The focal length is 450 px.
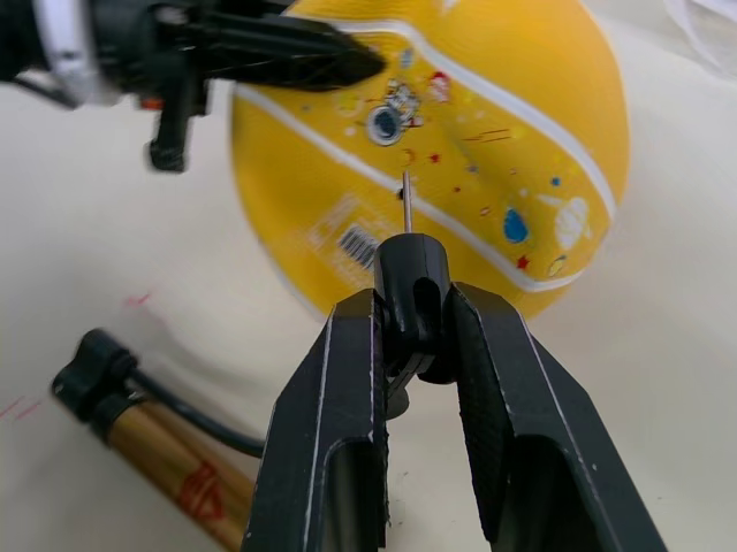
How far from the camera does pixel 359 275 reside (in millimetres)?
201

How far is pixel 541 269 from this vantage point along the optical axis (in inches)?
6.88

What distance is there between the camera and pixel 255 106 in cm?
19.5

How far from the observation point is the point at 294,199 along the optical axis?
0.204 meters

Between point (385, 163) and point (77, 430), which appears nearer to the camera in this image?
point (385, 163)

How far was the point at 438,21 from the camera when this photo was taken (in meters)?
0.166

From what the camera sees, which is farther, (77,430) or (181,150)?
(77,430)

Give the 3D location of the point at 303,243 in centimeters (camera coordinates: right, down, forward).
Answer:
(-3.0, -1.3, 20.5)

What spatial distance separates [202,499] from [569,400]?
191 mm

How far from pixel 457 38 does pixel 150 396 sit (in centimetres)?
22.3

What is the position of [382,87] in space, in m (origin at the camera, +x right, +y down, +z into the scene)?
(0.006, -0.077, 0.189)

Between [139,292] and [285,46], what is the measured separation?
19.1 centimetres

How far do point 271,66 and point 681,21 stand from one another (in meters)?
0.350

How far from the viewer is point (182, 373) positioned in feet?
0.846

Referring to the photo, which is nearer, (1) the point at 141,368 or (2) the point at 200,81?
(2) the point at 200,81

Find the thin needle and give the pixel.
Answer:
[407,207]

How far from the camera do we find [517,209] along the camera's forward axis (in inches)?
6.75

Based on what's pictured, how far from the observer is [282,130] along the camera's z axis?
7.78 inches
